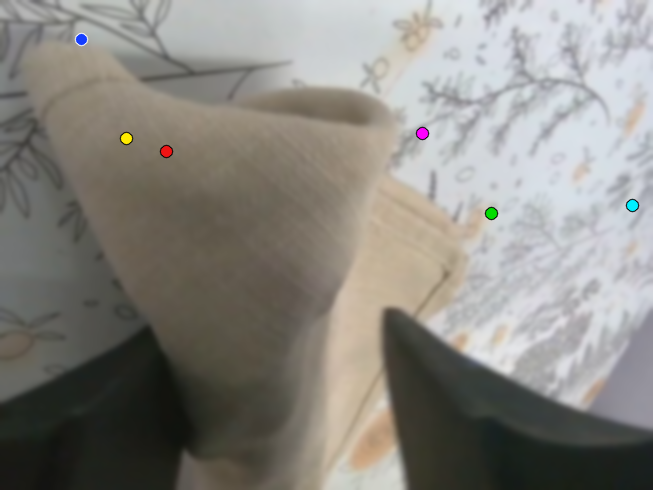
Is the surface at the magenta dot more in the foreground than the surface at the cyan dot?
yep
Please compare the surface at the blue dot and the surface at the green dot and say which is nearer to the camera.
surface at the blue dot
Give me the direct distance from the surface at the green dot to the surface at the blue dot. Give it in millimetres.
179
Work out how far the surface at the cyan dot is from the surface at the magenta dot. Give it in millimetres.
228
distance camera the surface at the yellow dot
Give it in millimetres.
85
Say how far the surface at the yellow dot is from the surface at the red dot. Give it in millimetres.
7
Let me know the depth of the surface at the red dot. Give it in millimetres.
85
